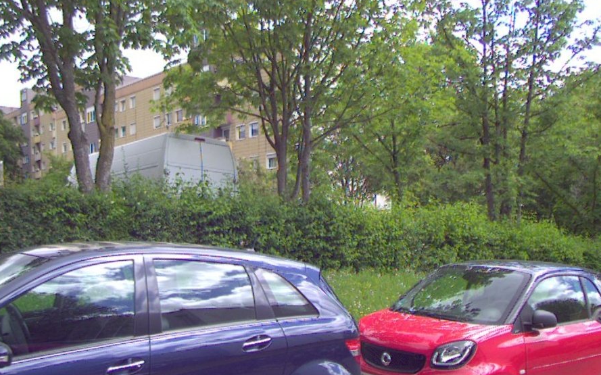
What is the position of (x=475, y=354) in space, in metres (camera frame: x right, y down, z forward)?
(1.40, 1.30, 5.49)

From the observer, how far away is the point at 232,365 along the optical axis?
398cm

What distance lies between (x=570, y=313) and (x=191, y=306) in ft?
11.2

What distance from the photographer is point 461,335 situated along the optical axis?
18.3 feet

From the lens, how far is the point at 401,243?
49.8 feet

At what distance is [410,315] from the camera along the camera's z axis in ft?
20.0

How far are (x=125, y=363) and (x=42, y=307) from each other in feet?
5.05

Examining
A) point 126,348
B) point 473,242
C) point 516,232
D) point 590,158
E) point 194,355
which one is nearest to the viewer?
point 126,348

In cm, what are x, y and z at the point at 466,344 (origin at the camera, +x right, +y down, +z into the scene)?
(134, 124, 553)

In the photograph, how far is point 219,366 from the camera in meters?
3.94

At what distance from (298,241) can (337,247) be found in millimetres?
957

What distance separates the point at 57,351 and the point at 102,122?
25.3ft

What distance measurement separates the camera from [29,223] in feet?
31.0

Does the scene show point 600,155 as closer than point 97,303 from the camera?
No

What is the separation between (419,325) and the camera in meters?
5.82

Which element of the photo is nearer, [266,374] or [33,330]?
[266,374]

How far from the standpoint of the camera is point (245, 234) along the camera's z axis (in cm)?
1242

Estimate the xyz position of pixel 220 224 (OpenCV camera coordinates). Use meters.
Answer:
(-1.44, 0.63, 11.90)

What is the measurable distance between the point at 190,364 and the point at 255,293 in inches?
25.3

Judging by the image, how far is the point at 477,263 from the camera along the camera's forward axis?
1770 cm

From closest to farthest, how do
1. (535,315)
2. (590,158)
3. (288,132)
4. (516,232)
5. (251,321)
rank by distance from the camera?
1. (251,321)
2. (535,315)
3. (288,132)
4. (516,232)
5. (590,158)

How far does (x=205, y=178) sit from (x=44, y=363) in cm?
861

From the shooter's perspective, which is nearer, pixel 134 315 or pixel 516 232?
pixel 134 315
